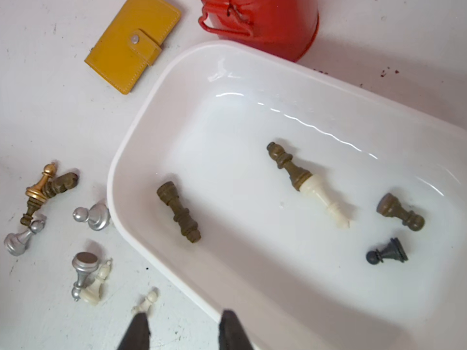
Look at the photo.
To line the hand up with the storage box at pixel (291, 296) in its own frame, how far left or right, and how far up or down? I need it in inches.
Right 3.2 in and down 4.9 in.
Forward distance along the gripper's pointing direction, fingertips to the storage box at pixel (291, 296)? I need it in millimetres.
114 mm.
